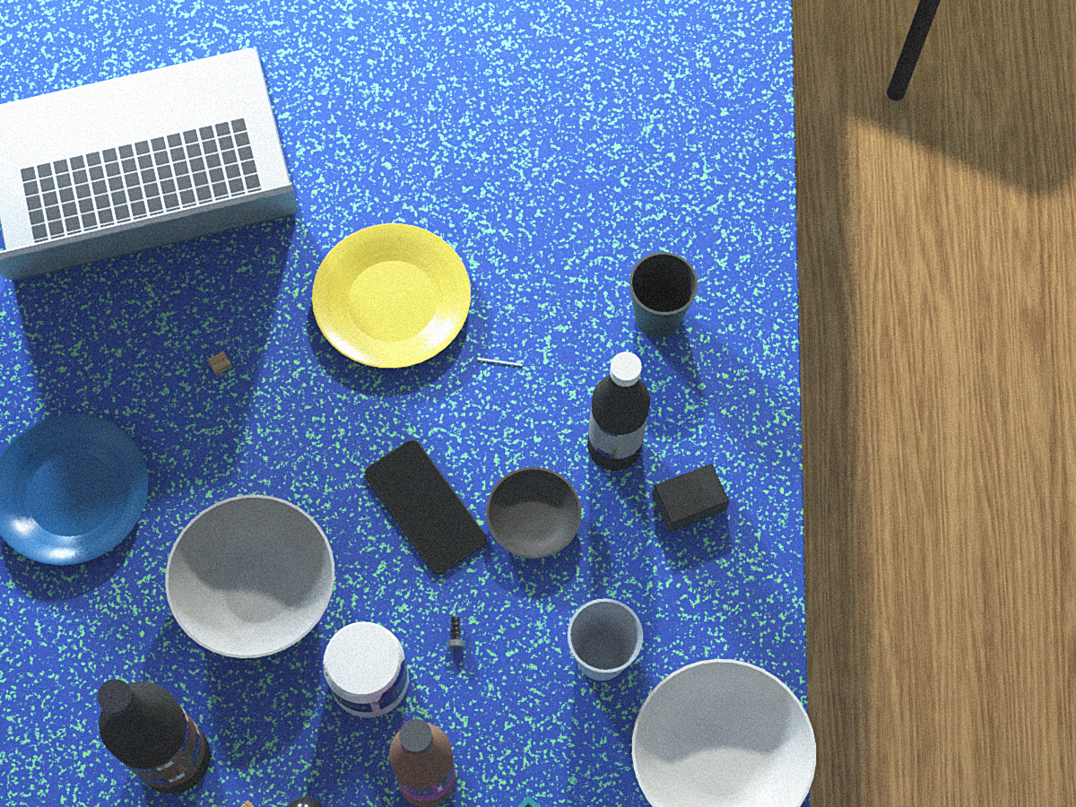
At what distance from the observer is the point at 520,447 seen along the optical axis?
6.691 feet

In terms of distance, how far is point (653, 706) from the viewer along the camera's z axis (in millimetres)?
1899

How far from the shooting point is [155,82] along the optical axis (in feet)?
7.167

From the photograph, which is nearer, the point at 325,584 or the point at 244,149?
the point at 325,584

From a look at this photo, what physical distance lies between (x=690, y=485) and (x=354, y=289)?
1.458ft

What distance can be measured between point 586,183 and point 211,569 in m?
0.619

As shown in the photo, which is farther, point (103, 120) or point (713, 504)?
point (103, 120)

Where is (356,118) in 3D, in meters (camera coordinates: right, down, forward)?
(-0.213, -0.335, 2.184)

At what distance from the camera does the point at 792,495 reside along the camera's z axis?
6.638ft

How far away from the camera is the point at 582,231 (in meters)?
2.134

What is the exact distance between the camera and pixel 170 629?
1.963 metres

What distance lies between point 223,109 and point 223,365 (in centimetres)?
32.3

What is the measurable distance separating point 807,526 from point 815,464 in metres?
0.096

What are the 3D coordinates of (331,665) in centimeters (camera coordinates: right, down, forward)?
(-20.6, 26.2, 185.2)

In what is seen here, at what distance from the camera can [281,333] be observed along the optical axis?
2085mm

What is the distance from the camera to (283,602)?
6.465 feet

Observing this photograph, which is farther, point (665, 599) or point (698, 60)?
point (698, 60)
